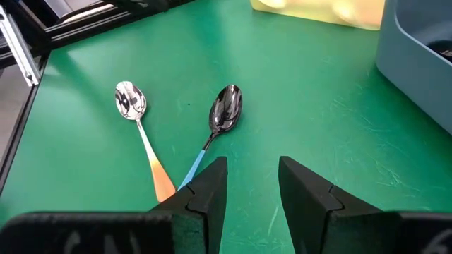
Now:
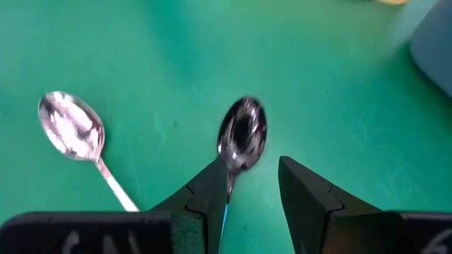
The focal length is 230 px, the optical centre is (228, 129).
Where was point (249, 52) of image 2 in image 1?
[249, 64]
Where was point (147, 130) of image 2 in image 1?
[171, 107]
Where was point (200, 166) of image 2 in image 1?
[197, 128]
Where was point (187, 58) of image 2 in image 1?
[206, 67]
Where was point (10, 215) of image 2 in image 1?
[87, 145]
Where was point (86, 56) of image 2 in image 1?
[148, 66]
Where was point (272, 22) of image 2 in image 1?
[271, 45]
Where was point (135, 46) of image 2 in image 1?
[177, 60]
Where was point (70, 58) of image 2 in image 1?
[139, 67]
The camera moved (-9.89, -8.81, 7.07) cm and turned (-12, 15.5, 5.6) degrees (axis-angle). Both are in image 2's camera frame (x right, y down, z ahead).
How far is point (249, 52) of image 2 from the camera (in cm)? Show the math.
In image 1: (249, 64)
Lens distortion: small
Without the rotation = (249, 64) rotated by (12, -15.5, -5.6) degrees = (175, 7)
Shift in x = 175 − 249 = -74 px
Pixels from centre = 175 − 228 = -53 px
Depth = (focal length × move right − pixels from centre × move ahead) / shift = (230 × (-9.89) − (-53) × 7.07) / (-74) = (-2274.7 − (-374.71)) / (-74) = -1899.99 / (-74) = 25.7 cm
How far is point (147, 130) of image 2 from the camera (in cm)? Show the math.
In image 1: (171, 107)
Lens distortion: small
Without the rotation = (171, 107) rotated by (12, -15.5, -5.6) degrees = (89, 61)
Shift in y = 61 − 130 = -69 px
Pixels from centre = 61 − 129 = -68 px
Depth = (focal length × move down − pixels from centre × move ahead) / shift = (230 × (-8.81) − (-68) × 7.07) / (-69) = (-2026.3 − (-480.76)) / (-69) = -1545.54 / (-69) = 22.4 cm
